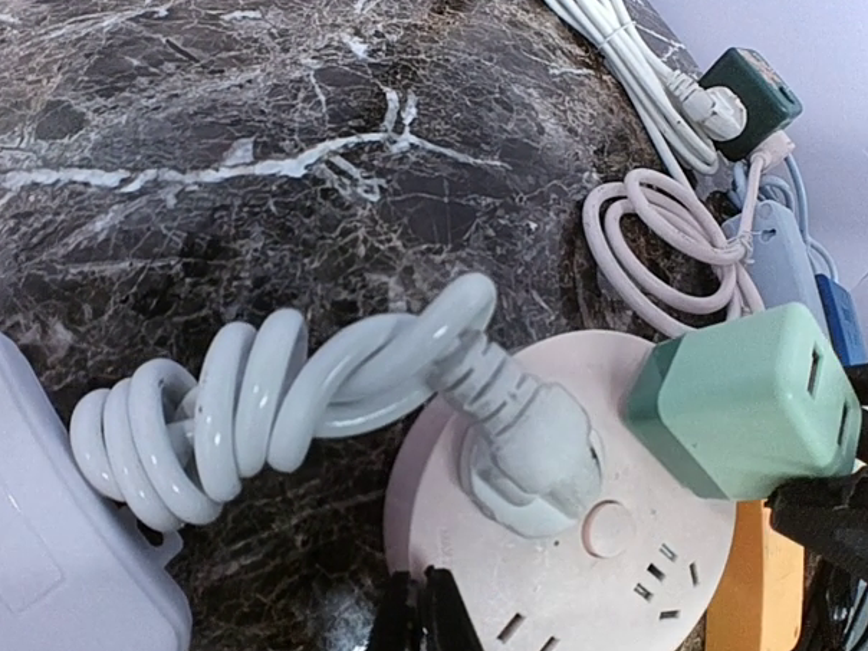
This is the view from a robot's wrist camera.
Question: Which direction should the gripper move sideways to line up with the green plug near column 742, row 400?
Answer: right

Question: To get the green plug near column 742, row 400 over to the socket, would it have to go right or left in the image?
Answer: left

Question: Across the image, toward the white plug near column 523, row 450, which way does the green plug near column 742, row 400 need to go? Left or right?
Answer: left

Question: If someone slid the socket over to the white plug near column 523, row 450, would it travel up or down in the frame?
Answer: up

